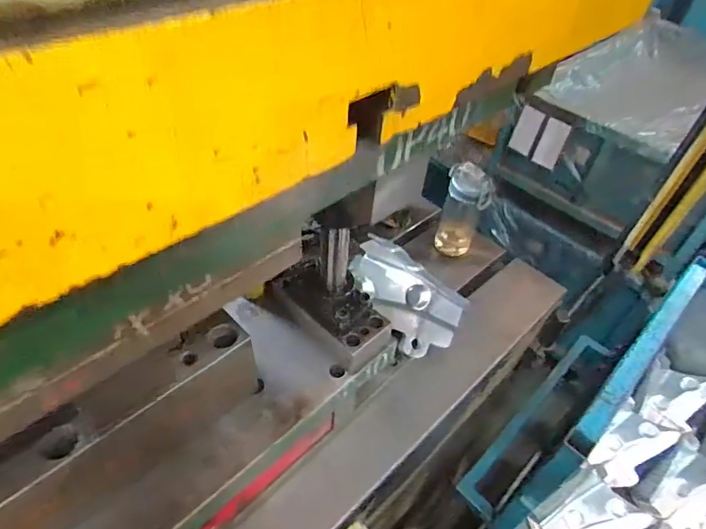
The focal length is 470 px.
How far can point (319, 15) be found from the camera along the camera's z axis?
0.212 metres

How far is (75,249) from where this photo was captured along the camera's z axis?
7.58 inches

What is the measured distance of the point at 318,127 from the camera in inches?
10.01

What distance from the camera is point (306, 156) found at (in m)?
0.260

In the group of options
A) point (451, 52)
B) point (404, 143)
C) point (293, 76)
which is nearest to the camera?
point (293, 76)

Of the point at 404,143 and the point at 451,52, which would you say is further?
the point at 404,143

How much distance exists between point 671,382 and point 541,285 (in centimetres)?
54.0

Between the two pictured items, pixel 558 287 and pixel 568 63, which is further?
pixel 568 63

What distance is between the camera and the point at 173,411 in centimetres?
49.2

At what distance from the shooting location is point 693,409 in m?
1.111

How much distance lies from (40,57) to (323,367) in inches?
18.63

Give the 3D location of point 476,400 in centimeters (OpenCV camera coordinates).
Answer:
(21.2, 23.4, 80.4)

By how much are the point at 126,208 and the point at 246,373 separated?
14.00 inches

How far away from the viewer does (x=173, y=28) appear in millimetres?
170

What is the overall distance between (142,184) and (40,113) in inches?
1.90

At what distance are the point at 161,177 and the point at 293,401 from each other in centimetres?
38.9

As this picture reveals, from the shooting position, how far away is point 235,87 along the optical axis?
204 millimetres

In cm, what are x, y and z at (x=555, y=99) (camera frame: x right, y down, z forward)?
(83.4, -68.3, 192.5)

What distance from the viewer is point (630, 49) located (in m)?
2.169

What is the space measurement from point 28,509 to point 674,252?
5.735 ft

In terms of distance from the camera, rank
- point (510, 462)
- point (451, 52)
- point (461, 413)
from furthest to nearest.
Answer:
point (510, 462)
point (461, 413)
point (451, 52)

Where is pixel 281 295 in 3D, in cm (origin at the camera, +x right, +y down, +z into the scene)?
(-9.2, 4.0, 59.8)

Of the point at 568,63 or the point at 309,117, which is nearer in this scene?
the point at 309,117
